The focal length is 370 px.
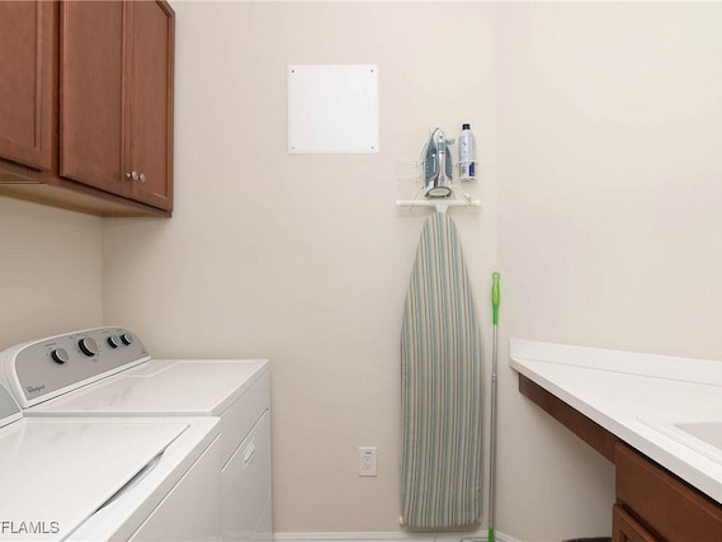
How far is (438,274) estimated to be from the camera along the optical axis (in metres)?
1.66

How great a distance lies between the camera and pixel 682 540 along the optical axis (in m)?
0.73

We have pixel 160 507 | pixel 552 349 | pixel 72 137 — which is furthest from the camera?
pixel 552 349

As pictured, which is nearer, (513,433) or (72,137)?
(72,137)

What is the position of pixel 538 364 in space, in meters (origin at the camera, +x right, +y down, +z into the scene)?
(0.73, 0.38, 1.49)

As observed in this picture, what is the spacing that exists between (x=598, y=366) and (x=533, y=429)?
431 millimetres

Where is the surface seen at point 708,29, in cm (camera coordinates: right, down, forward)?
(115, -80, 118)

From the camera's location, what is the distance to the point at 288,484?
1753mm

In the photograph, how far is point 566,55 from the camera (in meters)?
1.48

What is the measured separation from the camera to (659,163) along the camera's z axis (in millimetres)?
1276

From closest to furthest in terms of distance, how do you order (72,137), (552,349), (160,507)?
(160,507)
(72,137)
(552,349)

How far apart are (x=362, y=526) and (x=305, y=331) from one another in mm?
939

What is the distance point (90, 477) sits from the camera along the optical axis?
715mm

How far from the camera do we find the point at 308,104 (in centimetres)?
174

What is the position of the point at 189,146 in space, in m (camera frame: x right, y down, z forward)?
(-0.79, -0.57, 1.76)

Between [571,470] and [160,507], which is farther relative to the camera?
[571,470]

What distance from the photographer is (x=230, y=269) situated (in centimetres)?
177

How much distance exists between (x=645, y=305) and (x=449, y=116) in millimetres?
1116

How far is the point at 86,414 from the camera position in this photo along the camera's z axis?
105 cm

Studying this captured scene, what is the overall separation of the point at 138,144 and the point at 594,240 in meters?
1.80

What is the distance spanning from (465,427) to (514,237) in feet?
2.84

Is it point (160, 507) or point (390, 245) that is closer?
point (160, 507)

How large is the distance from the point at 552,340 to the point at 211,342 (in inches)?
59.4
